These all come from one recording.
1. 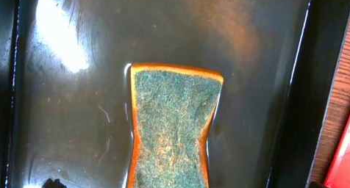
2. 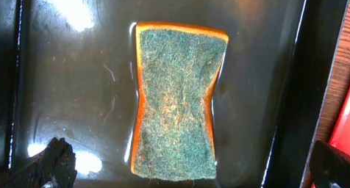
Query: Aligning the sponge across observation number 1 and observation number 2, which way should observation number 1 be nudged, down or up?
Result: up
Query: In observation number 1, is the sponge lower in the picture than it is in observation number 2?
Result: yes
